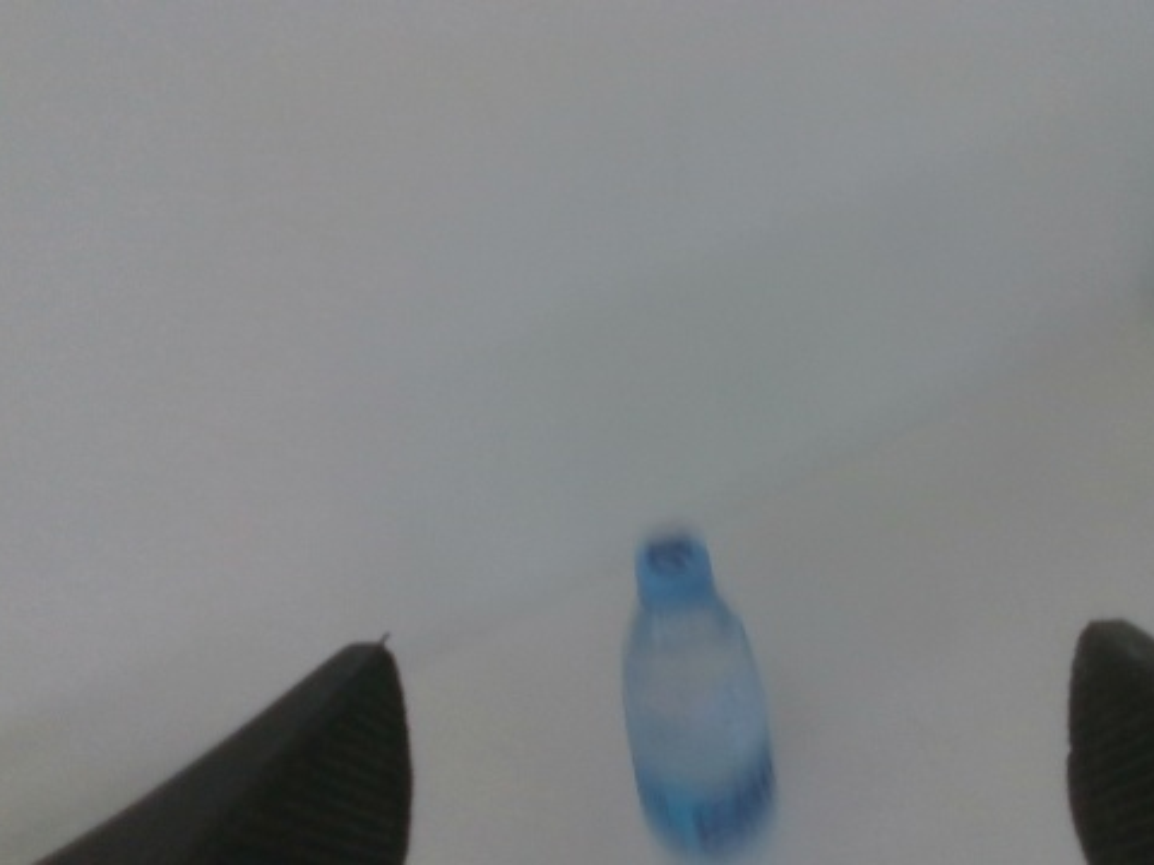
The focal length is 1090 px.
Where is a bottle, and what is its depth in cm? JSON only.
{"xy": [696, 710], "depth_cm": 45.8}
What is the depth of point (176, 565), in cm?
54.8
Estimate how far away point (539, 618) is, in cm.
66.5
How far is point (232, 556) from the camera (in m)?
0.560
